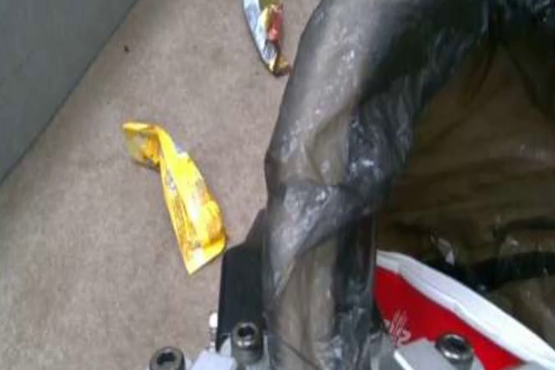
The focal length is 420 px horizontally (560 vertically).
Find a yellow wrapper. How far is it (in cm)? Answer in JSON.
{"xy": [196, 215], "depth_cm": 50.6}
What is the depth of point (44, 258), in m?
0.51
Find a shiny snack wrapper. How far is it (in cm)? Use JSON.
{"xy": [263, 7], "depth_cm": 73.4}
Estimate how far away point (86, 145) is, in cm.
60.6
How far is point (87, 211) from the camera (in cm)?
54.9
